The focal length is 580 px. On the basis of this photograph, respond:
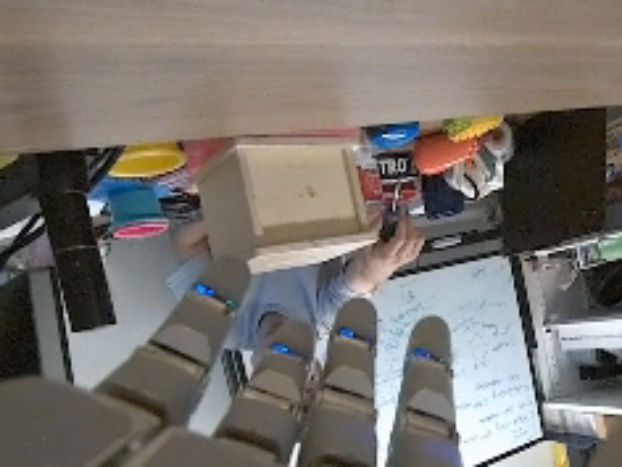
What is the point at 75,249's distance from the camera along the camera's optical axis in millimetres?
560

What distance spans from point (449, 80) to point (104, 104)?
0.845ft

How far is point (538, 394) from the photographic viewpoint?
228.1cm

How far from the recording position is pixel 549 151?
0.918 metres

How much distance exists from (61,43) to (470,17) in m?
0.237

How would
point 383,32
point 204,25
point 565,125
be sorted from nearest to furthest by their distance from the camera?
1. point 204,25
2. point 383,32
3. point 565,125

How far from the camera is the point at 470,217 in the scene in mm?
2325

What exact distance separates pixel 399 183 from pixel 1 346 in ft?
2.197

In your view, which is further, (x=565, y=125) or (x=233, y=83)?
(x=565, y=125)

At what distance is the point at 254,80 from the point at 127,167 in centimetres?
29.2

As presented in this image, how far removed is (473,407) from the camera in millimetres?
2195

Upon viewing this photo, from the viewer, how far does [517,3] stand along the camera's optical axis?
0.390 meters

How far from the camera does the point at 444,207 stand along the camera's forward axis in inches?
46.60

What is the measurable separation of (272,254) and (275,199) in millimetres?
54

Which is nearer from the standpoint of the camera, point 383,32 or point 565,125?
point 383,32

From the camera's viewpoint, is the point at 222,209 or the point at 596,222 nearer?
the point at 222,209

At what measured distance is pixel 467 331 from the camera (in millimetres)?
2243

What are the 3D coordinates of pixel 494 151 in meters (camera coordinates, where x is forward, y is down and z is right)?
(0.999, -0.133, 0.318)

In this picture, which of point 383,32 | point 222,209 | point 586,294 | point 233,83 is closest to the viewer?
point 383,32

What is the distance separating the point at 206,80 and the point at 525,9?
218 millimetres

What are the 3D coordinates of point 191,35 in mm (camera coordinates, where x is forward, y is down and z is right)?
(372, -98, -60)

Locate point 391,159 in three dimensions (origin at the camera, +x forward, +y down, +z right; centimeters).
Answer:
(104.9, -11.8, 14.6)

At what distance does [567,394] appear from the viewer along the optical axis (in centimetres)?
232.6
